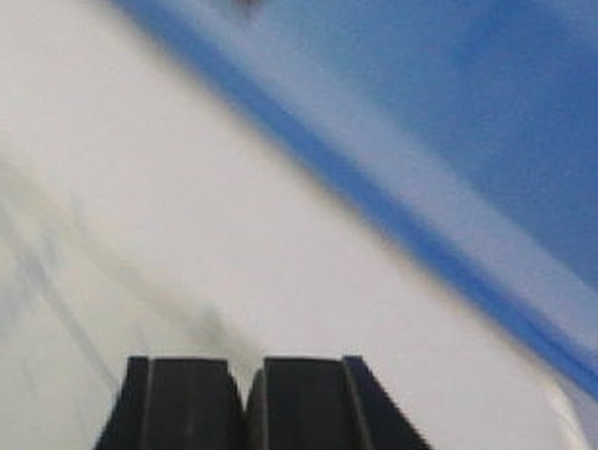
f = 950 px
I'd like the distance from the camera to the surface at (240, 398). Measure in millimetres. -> Estimated at 110 mm.
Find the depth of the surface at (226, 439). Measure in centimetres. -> Roughly 9.8 cm.
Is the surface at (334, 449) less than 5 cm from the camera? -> No
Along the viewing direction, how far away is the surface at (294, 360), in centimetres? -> Roughly 11.5 cm from the viewpoint.
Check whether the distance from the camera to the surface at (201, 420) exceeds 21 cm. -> No
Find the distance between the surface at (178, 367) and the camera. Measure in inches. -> Its depth is about 4.4 in.
